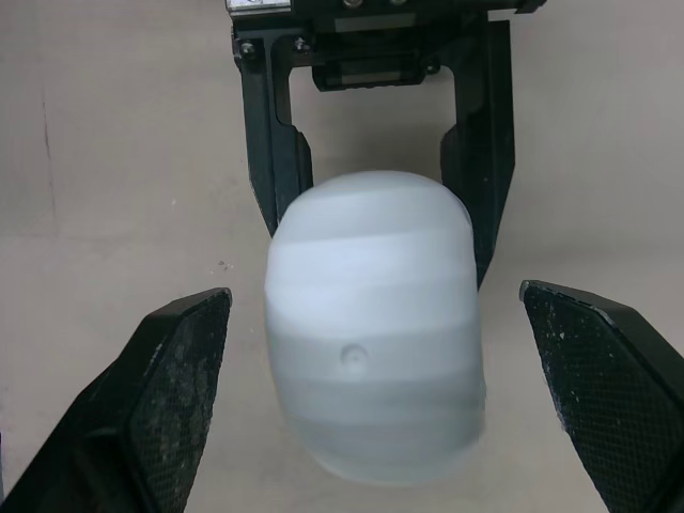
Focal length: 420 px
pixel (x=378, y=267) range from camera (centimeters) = 8
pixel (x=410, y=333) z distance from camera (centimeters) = 7
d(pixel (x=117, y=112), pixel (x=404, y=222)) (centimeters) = 16
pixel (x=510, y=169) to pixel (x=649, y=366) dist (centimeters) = 6
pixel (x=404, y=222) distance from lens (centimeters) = 8
